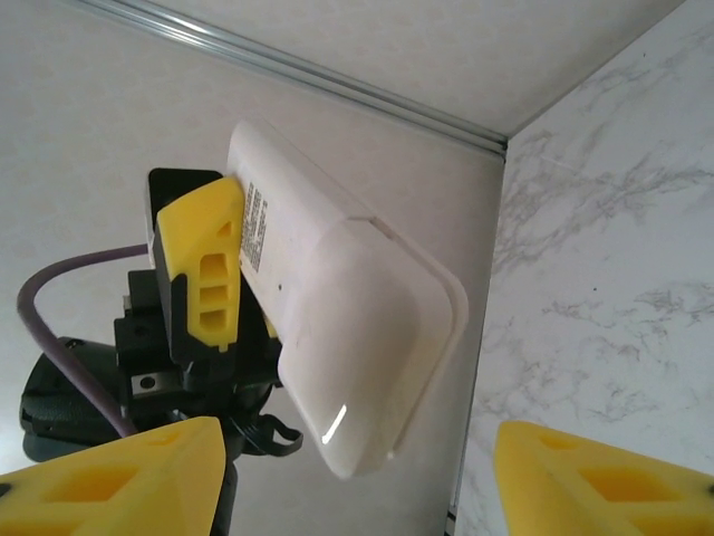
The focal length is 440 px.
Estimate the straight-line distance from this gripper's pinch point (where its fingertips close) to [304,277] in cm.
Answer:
4.2

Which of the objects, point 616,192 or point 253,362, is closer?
point 253,362

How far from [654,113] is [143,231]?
2.217ft

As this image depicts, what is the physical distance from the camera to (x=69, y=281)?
0.603m

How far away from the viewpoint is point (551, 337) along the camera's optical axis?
536mm

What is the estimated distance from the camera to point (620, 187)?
49.3 cm

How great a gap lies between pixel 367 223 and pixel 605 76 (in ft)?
2.013

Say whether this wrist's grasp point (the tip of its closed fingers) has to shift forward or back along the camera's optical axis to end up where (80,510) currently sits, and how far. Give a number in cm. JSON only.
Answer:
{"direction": "back", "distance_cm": 3.5}

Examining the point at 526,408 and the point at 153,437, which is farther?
the point at 526,408

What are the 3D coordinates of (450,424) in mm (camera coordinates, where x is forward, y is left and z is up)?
(730, -156, -255)

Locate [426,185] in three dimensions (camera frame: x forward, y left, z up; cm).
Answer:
(80.3, -12.8, 15.7)

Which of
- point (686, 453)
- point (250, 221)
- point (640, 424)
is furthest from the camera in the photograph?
point (640, 424)

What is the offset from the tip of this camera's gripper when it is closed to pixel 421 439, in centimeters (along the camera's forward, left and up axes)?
(62.5, -10.5, -23.9)

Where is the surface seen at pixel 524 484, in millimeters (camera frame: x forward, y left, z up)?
(78, -30, -38)

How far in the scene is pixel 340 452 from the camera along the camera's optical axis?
100mm

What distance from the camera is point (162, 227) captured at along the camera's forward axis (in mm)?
162

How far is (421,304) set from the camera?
3.38 inches

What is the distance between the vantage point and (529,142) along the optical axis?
2.337ft

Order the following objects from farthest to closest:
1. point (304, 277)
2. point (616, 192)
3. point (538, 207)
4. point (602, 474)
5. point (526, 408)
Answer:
point (538, 207) > point (526, 408) > point (616, 192) > point (304, 277) > point (602, 474)

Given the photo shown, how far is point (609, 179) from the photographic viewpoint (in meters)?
0.511

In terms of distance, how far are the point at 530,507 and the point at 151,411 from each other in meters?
0.161

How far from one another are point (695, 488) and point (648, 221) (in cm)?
46.0

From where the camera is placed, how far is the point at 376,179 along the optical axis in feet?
2.550

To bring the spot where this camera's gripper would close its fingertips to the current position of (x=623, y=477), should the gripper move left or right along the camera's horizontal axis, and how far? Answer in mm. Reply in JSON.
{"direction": "right", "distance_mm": 42}

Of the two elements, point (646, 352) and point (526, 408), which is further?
point (526, 408)

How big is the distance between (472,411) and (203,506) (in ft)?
2.081

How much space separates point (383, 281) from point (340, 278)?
0.012 metres
